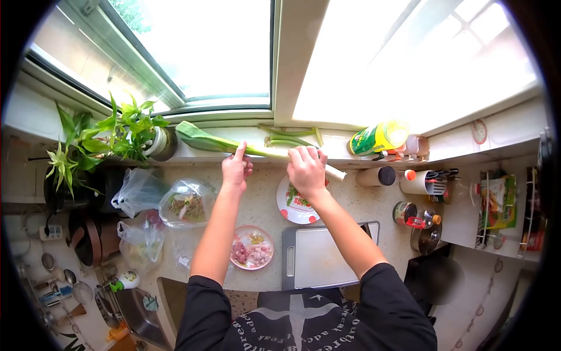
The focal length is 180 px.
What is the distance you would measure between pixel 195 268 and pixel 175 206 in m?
0.272

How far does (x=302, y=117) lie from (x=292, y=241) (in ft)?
1.481

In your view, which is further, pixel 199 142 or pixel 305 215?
pixel 305 215

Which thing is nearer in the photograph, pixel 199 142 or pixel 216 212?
pixel 216 212

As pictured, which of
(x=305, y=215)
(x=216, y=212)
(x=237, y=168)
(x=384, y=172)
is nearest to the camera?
(x=216, y=212)

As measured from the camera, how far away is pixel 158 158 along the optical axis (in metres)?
0.475

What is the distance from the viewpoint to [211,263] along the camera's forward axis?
1.183ft

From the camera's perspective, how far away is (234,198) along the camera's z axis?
1.432ft

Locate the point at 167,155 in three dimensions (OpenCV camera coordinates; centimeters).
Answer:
(-33.7, -4.9, 48.8)

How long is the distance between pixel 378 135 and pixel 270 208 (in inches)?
18.64

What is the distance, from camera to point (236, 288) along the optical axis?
62.9 cm

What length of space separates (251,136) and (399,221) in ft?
2.313

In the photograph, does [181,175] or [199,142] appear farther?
[181,175]

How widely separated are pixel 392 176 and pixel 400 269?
55.6cm

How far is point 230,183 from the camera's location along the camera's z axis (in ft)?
1.432

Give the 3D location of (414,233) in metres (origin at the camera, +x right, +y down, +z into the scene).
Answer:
(0.677, 0.303, 0.647)

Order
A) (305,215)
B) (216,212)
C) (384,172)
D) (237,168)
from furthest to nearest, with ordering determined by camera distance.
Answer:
(305,215) → (384,172) → (237,168) → (216,212)

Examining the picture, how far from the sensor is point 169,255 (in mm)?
629

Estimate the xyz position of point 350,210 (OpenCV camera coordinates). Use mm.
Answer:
(309, 160, 691)

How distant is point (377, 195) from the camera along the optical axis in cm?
69.6

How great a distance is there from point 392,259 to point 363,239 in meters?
0.544

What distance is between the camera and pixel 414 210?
1.920 ft

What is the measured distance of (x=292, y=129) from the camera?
21.74 inches
